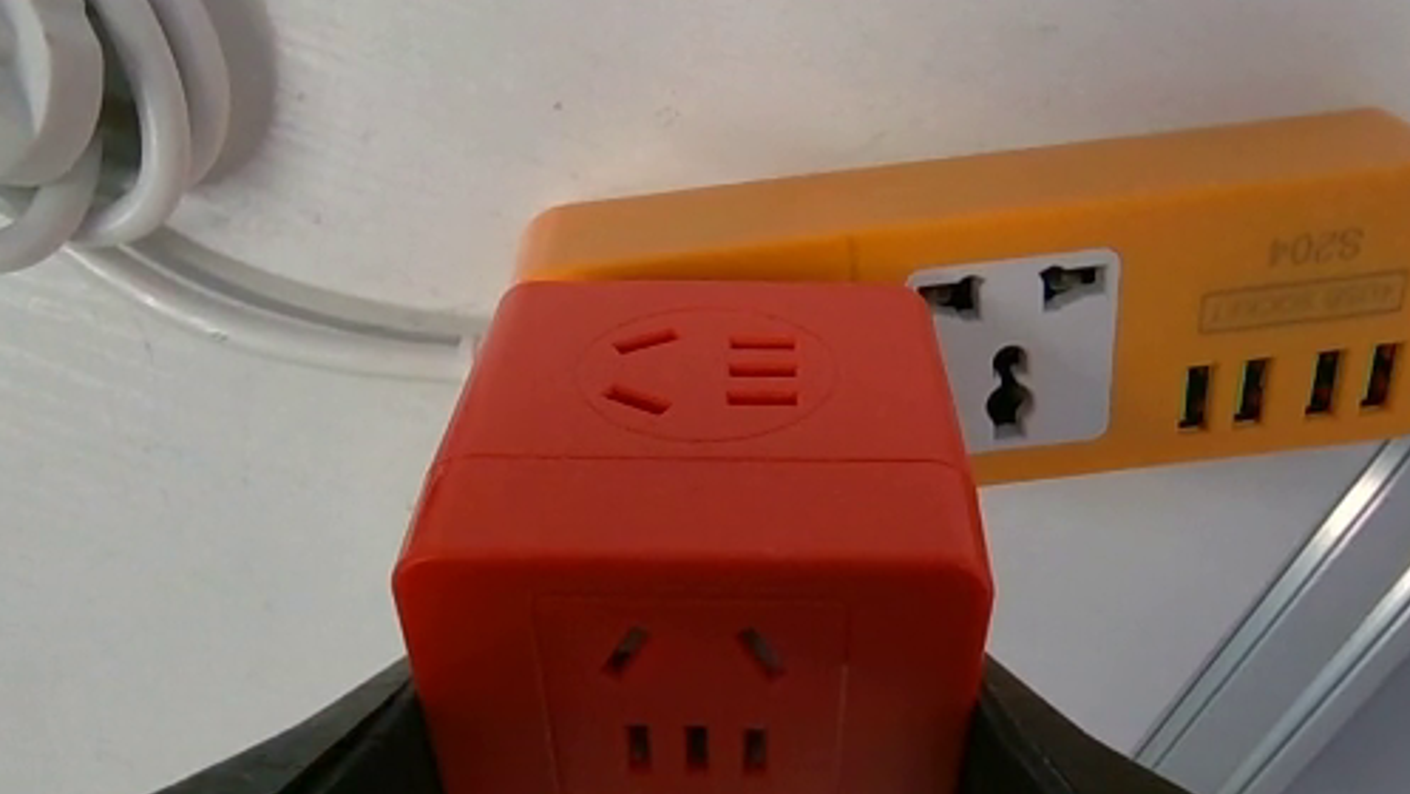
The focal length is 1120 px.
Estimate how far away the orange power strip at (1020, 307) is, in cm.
18.9
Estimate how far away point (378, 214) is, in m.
0.194
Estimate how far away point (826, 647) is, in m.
0.112
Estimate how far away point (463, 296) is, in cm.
20.3
